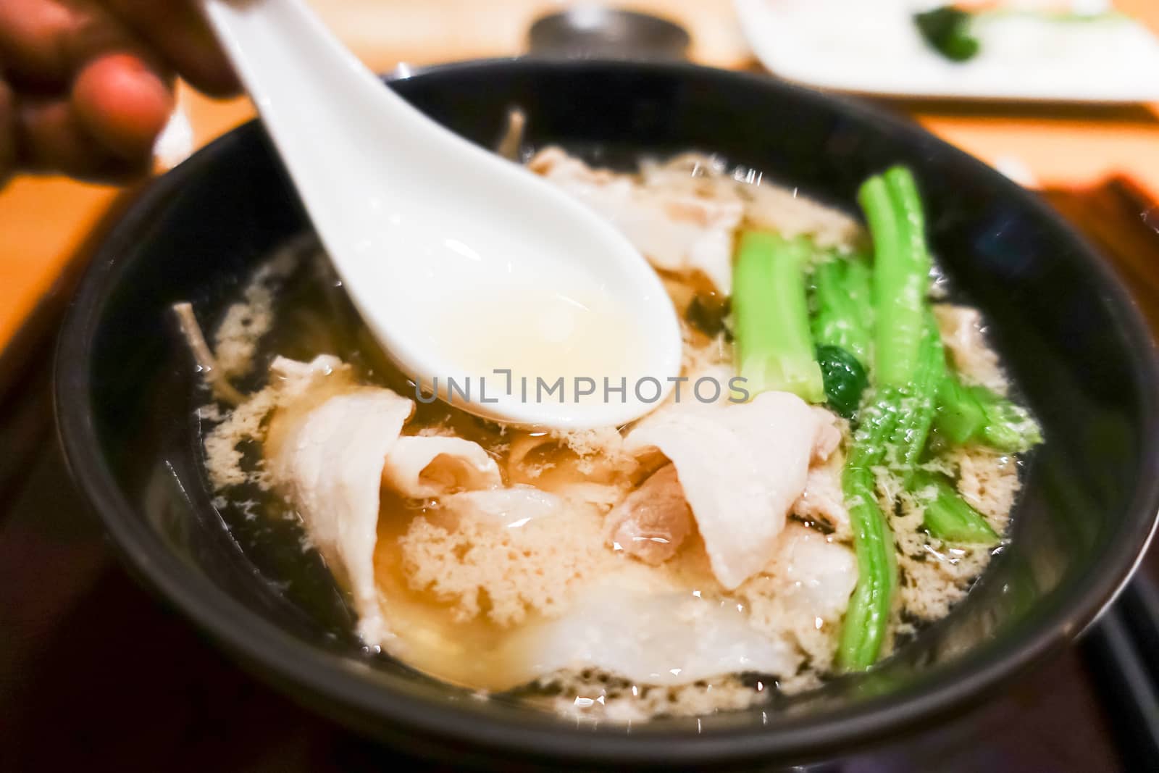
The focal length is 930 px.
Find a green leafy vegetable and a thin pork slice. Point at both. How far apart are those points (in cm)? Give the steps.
Green leafy vegetable: at (869, 538), depth ~ 15.4 cm
Thin pork slice: at (343, 486), depth ~ 15.1 cm
Difference in the image plane ~ 8.6 cm
Depth difference = 15.4 - 15.1 = 0.3 cm
Distance = sqrt(difference in the image plane**2 + depth difference**2) = sqrt(8.6**2 + 0.3**2) = 8.6 cm
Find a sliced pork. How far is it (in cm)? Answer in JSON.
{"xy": [736, 471], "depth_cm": 15.3}
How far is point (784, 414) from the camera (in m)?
0.163
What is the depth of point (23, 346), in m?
0.185
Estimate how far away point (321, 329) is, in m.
0.194
